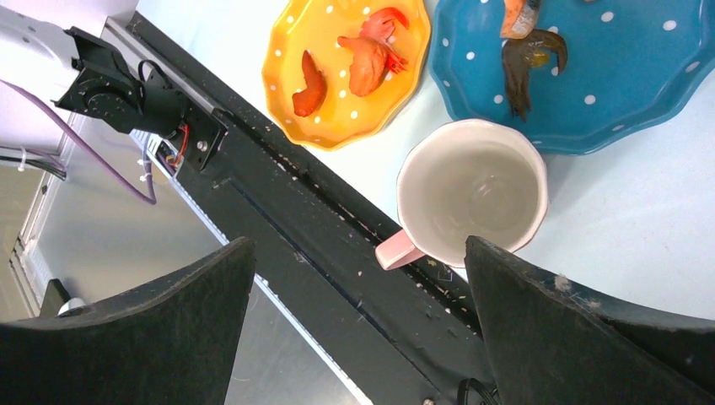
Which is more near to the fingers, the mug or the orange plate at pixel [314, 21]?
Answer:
The mug.
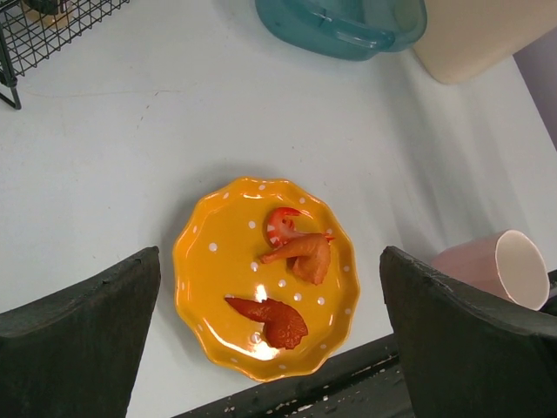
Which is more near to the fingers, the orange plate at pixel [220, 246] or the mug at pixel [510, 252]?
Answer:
The orange plate.
